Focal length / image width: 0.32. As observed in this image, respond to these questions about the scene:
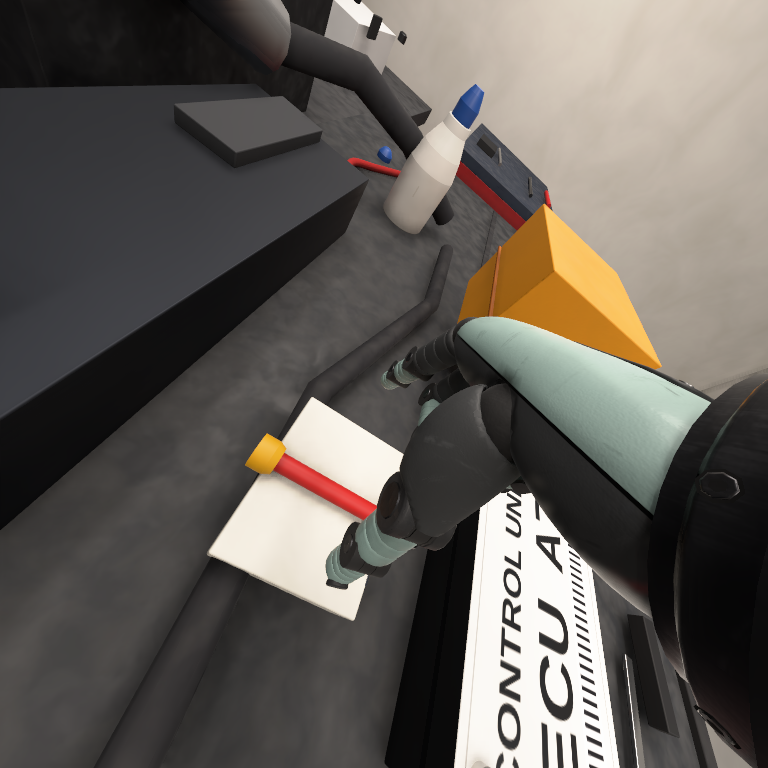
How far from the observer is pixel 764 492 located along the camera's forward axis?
0.099 ft

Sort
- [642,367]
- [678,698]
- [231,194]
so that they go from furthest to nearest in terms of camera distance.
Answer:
[678,698], [231,194], [642,367]

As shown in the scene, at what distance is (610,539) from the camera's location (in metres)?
0.046

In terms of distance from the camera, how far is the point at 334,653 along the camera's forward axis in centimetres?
27.7

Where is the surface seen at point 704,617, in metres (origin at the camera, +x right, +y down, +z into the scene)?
(0.036, 0.026, 0.032)

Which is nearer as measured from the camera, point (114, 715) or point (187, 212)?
point (114, 715)

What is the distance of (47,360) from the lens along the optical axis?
17.9 cm

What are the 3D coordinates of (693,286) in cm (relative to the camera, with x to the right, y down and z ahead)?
(257.7, -81.2, 236.2)

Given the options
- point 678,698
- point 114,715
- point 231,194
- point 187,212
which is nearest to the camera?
point 114,715

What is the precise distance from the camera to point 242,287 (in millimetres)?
330

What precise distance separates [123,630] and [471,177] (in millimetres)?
1639

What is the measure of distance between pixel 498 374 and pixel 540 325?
1.096ft

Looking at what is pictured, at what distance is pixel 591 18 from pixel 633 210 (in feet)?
3.854

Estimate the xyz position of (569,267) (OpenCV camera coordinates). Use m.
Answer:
(0.229, -0.144, 0.350)

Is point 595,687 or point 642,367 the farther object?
point 595,687

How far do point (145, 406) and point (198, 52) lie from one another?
2.075 feet

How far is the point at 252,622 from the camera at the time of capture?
0.847 ft

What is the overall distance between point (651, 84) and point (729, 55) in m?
0.330

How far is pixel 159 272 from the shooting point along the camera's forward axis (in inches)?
9.58

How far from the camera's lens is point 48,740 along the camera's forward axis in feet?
0.604

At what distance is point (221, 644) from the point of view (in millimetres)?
242

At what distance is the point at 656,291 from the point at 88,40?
348.4 cm

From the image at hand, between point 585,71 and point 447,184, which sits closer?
point 447,184
